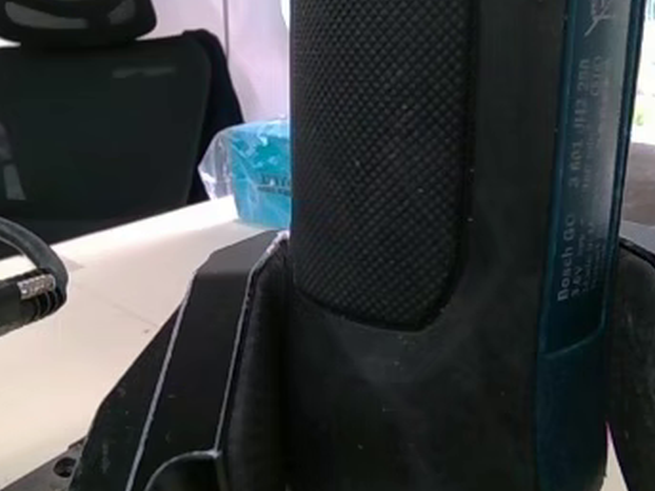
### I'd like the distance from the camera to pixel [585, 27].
0.064 meters

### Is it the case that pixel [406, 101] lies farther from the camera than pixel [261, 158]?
No

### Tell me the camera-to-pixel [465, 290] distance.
0.070 meters

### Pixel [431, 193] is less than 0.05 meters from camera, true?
No

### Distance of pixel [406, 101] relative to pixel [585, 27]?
0.017 meters

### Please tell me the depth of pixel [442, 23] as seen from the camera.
0.063 meters

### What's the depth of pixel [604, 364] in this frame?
0.077 meters

